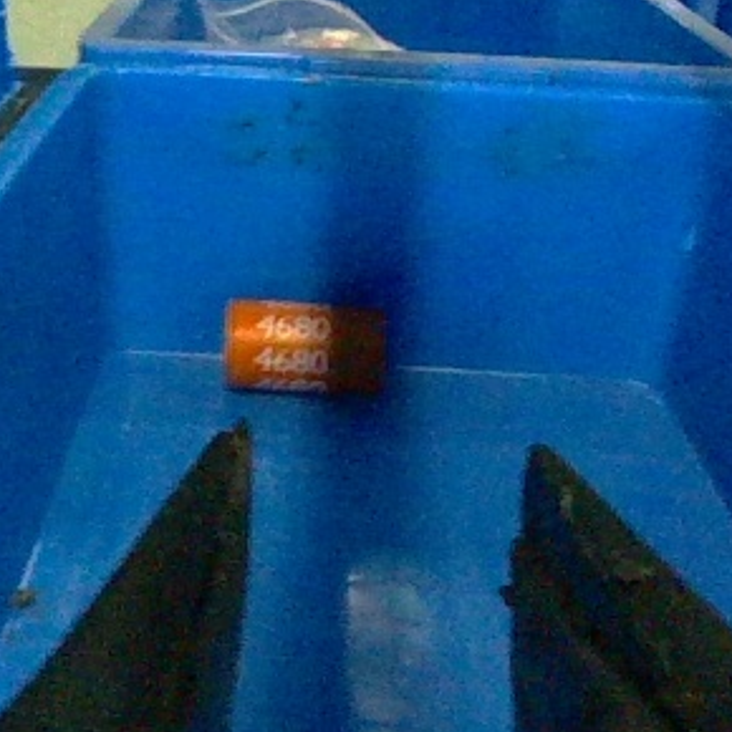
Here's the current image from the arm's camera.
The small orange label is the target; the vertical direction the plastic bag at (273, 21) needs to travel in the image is down.
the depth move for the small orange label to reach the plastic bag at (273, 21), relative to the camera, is farther
